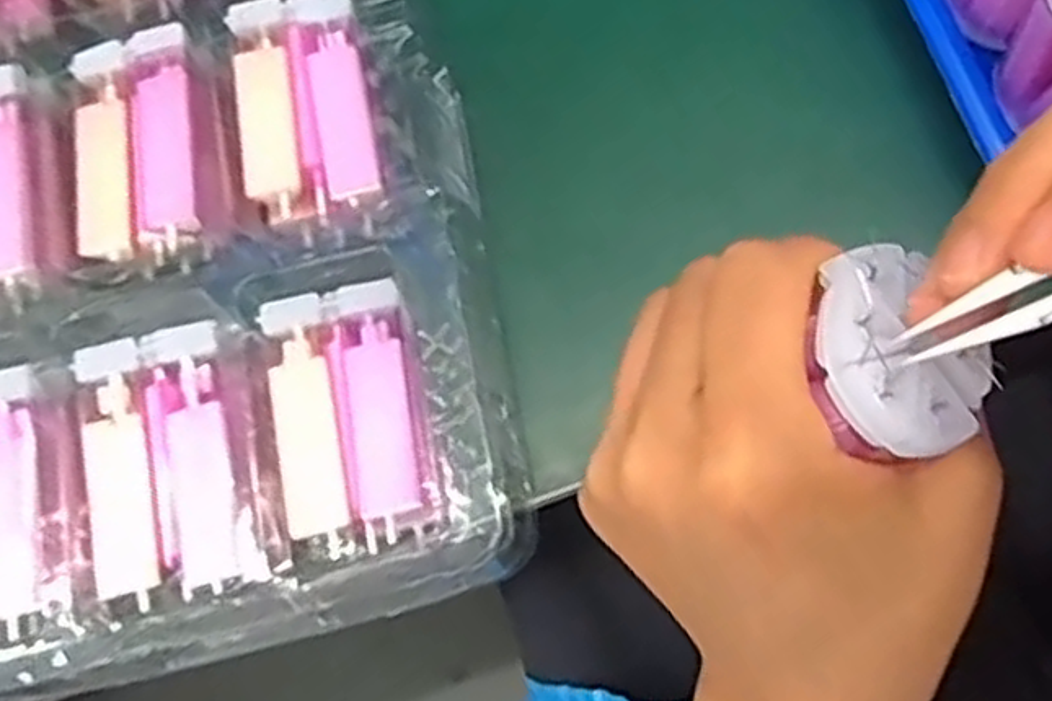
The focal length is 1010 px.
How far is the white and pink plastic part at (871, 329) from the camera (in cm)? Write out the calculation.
Edges: (897, 244), (897, 462)
Actual size ≈ 4.2 cm
Size in the image = 462 − 244 = 218 px
Depth = focal length × actual size / size in the image = 1010 × 4.2 / 218 = 19.5 cm
